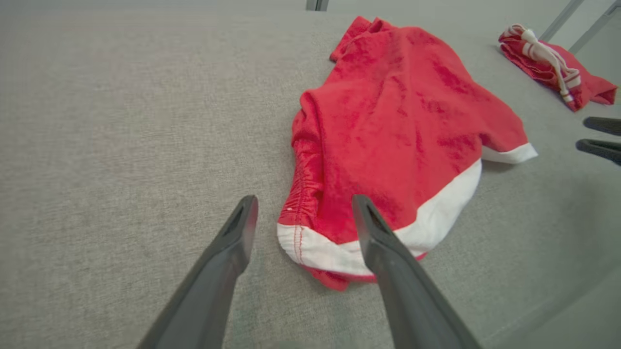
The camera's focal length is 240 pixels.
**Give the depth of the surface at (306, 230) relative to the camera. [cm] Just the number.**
13.6

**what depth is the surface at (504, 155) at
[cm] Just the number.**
20.1

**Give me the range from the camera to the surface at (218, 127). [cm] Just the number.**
19.1

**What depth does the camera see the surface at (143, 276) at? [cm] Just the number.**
13.1

